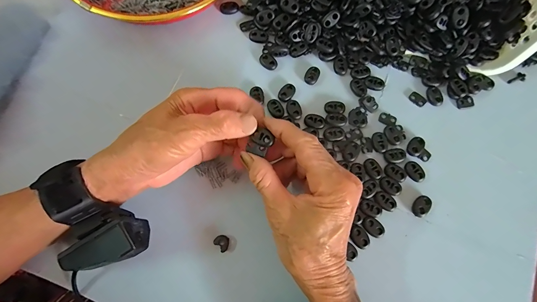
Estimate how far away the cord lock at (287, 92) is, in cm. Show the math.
Endpoints: (293, 84), (280, 100)
True span ≈ 2.2 cm
Span in the image = √((293 - 280)² + (100 - 84)²) = 21 px
Focal length ≈ 290 px
Depth = focal length · true span / span in the image = 290 · 2.2 / 21 = 30.4 cm
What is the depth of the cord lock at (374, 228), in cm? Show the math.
Endpoints: (364, 217), (382, 235)
True span ≈ 2.4 cm
Span in the image = √((382 - 364)² + (235 - 217)²) = 25 px
Depth = focal length · true span / span in the image = 290 · 2.4 / 25 = 27.8 cm
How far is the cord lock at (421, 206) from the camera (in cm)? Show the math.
Endpoints: (421, 195), (421, 217)
True span ≈ 2.1 cm
Span in the image = 217 - 195 = 22 px
Depth = focal length · true span / span in the image = 290 · 2.1 / 22 = 27.7 cm
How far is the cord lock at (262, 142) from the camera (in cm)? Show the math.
Endpoints: (267, 129), (252, 153)
True span ≈ 2.4 cm
Span in the image = √((267 - 252)² + (153 - 129)²) = 28 px
Depth = focal length · true span / span in the image = 290 · 2.4 / 28 = 24.9 cm
